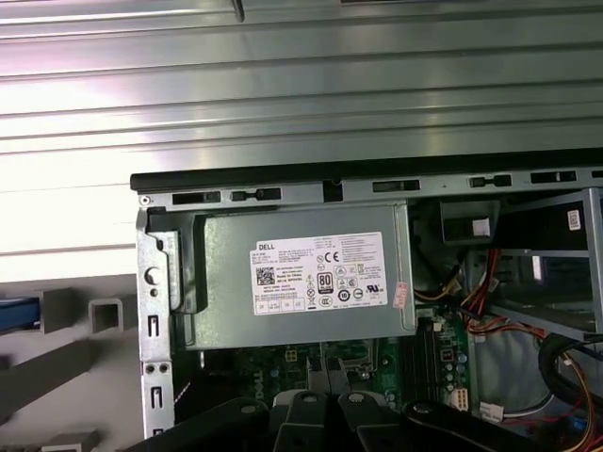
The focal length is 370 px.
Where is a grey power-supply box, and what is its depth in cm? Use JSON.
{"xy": [306, 277], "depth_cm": 21.5}
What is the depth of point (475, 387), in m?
0.36
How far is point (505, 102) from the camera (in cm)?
38.7
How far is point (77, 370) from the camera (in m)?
0.34
